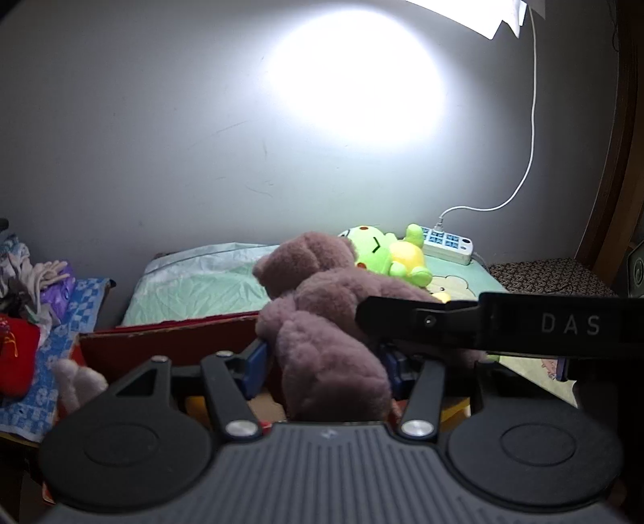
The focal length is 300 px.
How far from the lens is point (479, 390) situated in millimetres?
75

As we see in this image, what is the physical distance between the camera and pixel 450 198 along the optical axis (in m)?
0.761

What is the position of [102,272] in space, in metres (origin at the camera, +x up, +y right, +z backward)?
(-0.010, -0.581, -0.596)

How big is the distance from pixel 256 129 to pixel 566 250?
4.382 ft

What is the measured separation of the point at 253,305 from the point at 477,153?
68.6 centimetres

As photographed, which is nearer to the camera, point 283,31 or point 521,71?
point 283,31

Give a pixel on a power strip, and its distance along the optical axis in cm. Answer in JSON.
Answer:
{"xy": [447, 244], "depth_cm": 68.1}

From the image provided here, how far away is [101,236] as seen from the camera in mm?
555

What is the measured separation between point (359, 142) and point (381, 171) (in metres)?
0.091

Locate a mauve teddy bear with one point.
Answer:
(322, 323)

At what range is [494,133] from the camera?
68.2cm

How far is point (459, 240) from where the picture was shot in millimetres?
703

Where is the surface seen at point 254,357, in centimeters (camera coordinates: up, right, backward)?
(-3.5, -3.0, -11.1)

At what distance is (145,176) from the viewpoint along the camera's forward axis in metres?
0.531

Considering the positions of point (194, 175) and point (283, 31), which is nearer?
point (283, 31)

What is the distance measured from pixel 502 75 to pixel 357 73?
1.404 ft

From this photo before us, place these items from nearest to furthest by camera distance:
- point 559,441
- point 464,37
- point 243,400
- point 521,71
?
point 559,441 < point 243,400 < point 464,37 < point 521,71

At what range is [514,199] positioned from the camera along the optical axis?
2.709 ft

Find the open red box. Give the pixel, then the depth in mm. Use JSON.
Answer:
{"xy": [169, 343], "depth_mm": 263}

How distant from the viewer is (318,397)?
9.2cm
